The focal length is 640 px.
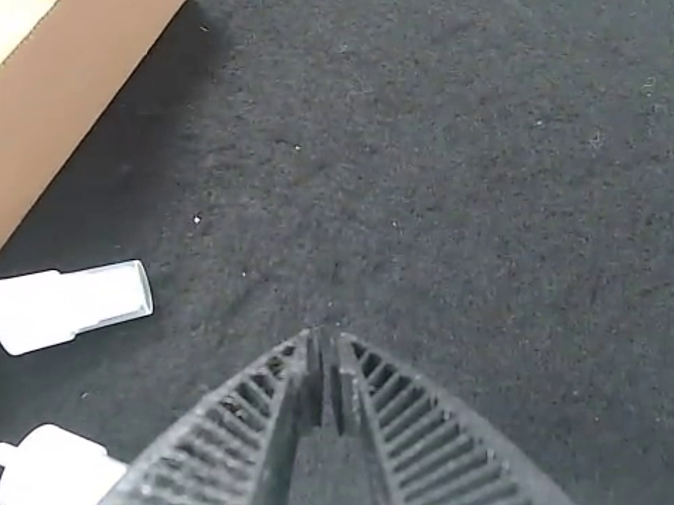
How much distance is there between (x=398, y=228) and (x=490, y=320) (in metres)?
0.05

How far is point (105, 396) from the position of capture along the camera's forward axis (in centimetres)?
23.4

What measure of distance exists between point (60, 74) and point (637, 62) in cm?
26.3

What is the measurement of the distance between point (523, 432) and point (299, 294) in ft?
0.32

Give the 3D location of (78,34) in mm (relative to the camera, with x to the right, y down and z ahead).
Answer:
(-112, -95, 287)

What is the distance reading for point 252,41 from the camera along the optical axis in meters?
0.32

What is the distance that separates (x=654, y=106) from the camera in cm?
28.7

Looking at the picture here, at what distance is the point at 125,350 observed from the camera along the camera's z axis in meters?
0.24

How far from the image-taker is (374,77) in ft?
0.99

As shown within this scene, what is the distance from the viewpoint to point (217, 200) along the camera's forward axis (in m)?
0.27

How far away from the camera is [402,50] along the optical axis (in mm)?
309

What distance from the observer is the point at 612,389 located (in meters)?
0.23

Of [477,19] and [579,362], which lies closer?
[579,362]

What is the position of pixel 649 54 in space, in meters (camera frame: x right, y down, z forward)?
(0.150, -0.095, 0.302)

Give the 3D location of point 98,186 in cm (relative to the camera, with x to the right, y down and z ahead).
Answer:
(-10.1, -2.8, 27.8)

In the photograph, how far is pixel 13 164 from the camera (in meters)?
0.27

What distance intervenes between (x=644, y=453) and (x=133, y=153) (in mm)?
236

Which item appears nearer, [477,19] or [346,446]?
[346,446]

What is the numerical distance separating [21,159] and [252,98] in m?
0.10

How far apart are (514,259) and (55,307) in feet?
0.58
